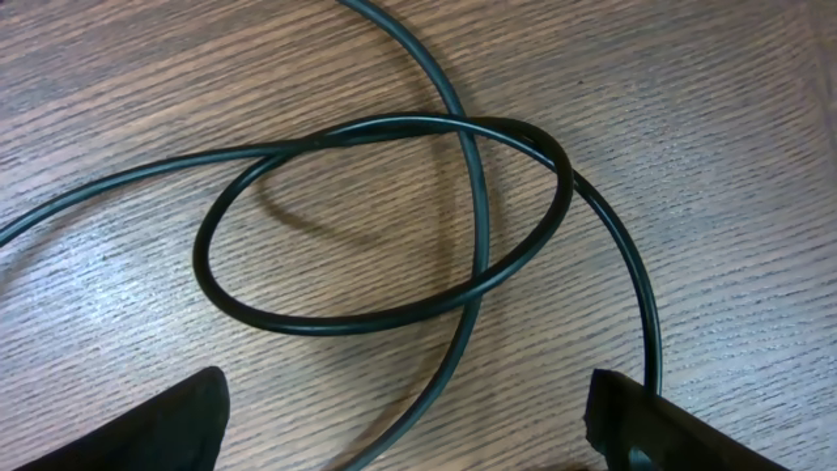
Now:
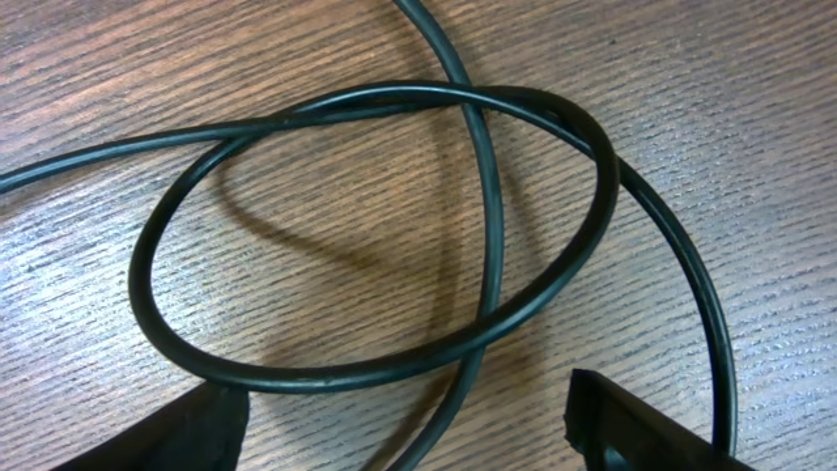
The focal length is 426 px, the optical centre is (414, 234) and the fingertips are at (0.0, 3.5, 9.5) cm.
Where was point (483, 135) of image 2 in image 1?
[474, 155]
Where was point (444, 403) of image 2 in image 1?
[438, 372]
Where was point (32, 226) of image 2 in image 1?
[106, 223]
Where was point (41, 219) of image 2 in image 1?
[114, 217]
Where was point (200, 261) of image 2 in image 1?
[242, 253]
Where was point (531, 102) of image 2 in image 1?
[511, 130]
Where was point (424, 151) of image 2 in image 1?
[426, 167]
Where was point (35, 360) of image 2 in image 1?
[106, 332]
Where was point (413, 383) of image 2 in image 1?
[415, 356]
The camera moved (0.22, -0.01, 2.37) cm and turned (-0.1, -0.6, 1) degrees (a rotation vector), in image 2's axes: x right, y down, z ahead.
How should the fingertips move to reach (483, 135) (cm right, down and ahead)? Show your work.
In image 1: (474, 155)
Lens distortion: small
With the camera's turn undone = (474, 155) rotated by (0.1, 0.6, -1) degrees = (477, 153)
Disparity in y = 153 − 135 = 18 px
Pixels from centre = 153 − 234 = -81 px
Depth = (focal length × move down − pixels from centre × move ahead) / disparity = (426 × (-0.01) − (-81) × 2.37) / 18 = (-4.26 − (-191.97)) / 18 = 187.71 / 18 = 10.4 cm
Right of the camera = (x − centre x) × depth / focal length = (483 − 414) × 10.4 / 426 = 1.7 cm
Down from the camera = (y − centre y) × depth / focal length = (135 − 234) × 10.4 / 426 = -2.4 cm
From the fingertips = (right, down, depth) − fingertips = (1.7, -2.4, 10.4) − (0.0, 3.5, 9.5) = (1.7, -5.9, 0.9) cm
Is that point where the fingertips would close? no
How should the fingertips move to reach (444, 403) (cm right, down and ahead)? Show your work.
In image 1: (438, 372)
Lens distortion: small
With the camera's turn undone = (438, 372) rotated by (0.1, 0.6, -1) degrees = (445, 371)
Disparity in y = 371 − 403 = -32 px
Pixels from centre = 371 − 234 = 137 px
Depth = (focal length × move down − pixels from centre × move ahead) / disparity = (426 × (-0.01) − 137 × 2.37) / (-32) = (-4.26 − 324.69) / (-32) = -328.95 / (-32) = 10.3 cm
Right of the camera = (x − centre x) × depth / focal length = (444 − 414) × 10.3 / 426 = 0.7 cm
Down from the camera = (y − centre y) × depth / focal length = (403 − 234) × 10.3 / 426 = 4.1 cm
From the fingertips = (right, down, depth) − fingertips = (0.7, 4.1, 10.3) − (0.0, 3.5, 9.5) = (0.7, 0.6, 0.8) cm
Is that point where the fingertips would close? yes
